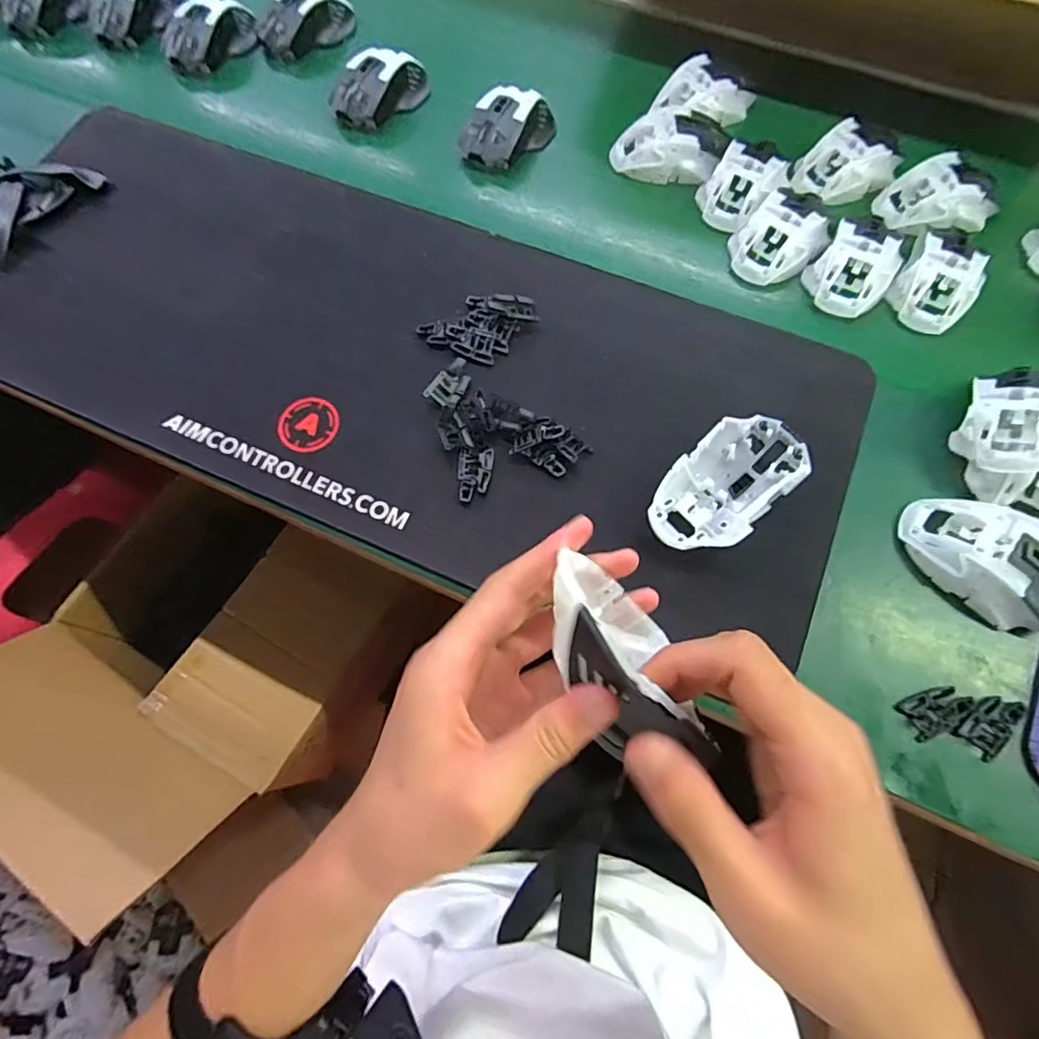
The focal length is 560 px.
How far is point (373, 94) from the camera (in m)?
0.56
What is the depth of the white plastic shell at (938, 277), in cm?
47.4
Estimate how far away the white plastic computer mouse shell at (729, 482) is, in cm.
39.6
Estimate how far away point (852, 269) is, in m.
0.46
